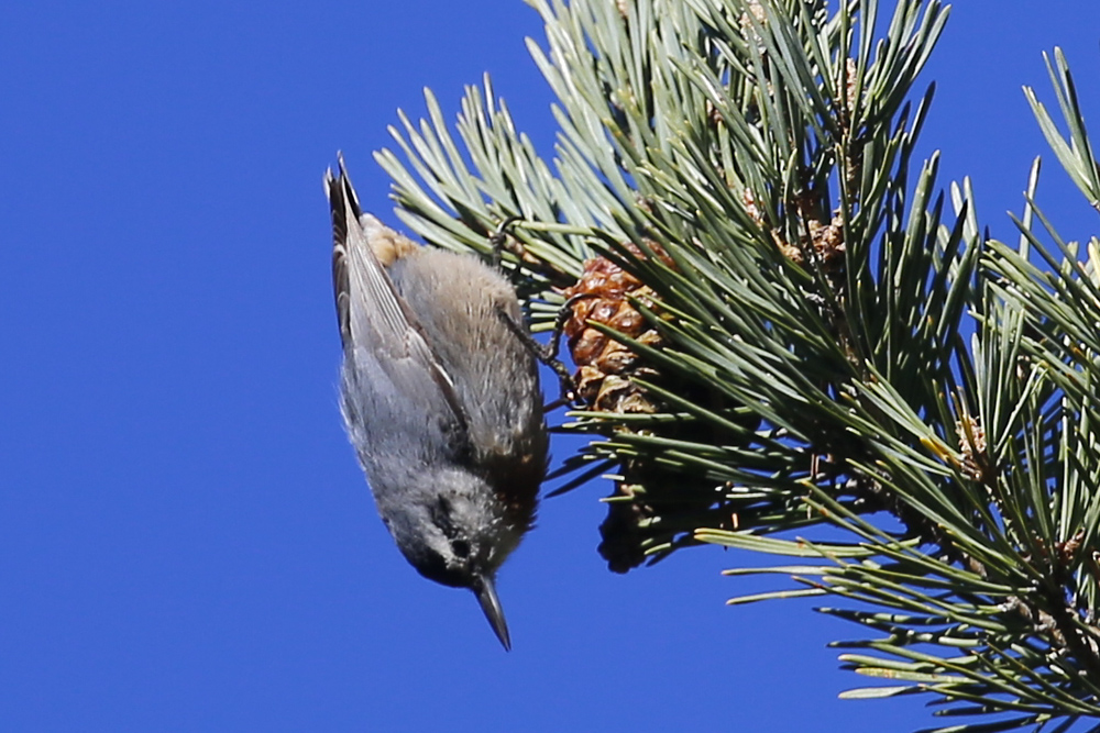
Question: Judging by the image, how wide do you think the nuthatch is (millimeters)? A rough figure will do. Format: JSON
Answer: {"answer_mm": 51}

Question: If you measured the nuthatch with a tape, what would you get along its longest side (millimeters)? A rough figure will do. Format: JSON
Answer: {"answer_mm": 134}

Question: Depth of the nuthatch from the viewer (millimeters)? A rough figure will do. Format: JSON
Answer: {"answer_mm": 502}

